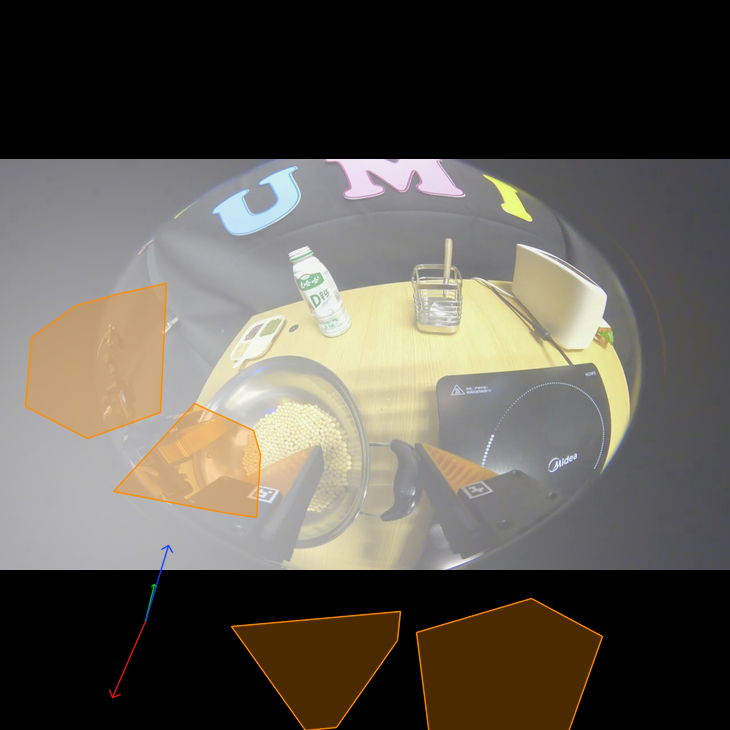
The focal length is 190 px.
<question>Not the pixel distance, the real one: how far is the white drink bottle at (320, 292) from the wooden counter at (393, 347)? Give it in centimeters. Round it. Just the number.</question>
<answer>16</answer>
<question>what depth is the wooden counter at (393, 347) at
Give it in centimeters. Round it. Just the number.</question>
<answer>30</answer>
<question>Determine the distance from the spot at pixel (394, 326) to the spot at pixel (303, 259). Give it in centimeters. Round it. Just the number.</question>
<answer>21</answer>
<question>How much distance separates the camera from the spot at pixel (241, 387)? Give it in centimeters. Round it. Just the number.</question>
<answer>23</answer>
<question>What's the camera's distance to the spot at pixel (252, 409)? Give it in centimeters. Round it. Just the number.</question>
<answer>24</answer>
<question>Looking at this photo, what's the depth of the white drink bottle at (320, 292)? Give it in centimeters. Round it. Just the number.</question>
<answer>27</answer>
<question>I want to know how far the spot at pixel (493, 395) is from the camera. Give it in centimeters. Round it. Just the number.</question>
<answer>15</answer>
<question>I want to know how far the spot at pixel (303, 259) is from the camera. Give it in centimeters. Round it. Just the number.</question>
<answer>23</answer>
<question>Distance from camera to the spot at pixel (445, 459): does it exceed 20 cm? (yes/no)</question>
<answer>No</answer>
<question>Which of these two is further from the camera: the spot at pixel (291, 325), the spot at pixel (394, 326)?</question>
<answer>spot at pixel (291, 325)</answer>
